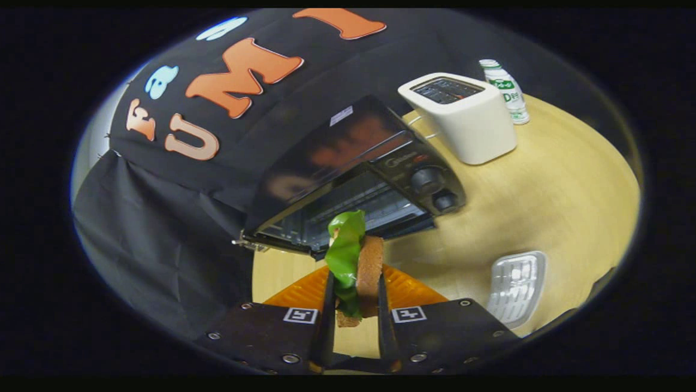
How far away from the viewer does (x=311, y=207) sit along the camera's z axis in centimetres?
49.8

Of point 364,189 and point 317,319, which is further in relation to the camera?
point 364,189

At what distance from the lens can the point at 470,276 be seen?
21.5 centimetres

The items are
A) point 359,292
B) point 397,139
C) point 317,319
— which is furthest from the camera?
point 397,139

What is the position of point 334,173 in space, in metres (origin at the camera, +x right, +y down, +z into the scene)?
(-0.015, -0.028, 0.209)

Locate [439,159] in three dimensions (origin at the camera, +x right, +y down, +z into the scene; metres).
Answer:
(0.085, -0.039, 0.167)

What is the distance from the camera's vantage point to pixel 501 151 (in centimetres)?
24.8

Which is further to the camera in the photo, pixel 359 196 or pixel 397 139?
pixel 359 196

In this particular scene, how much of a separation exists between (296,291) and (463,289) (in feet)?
0.79

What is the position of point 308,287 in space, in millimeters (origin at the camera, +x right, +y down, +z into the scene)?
(-23, 61, 102)

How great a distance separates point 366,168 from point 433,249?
201 millimetres

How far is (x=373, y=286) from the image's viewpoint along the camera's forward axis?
0.11m

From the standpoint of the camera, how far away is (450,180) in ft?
0.64

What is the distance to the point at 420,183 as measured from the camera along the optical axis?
17.8 centimetres

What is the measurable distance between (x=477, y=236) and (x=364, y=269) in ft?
0.72

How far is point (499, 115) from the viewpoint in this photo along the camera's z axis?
0.19 meters

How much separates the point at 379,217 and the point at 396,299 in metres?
0.26

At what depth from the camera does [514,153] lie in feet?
0.80

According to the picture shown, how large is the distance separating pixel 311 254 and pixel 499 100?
0.51 metres

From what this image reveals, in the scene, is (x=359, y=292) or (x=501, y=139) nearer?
(x=359, y=292)

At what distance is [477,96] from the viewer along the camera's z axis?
18.6 cm

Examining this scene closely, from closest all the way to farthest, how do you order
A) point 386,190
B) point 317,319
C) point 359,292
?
1. point 317,319
2. point 359,292
3. point 386,190

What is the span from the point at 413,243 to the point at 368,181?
17.7 cm
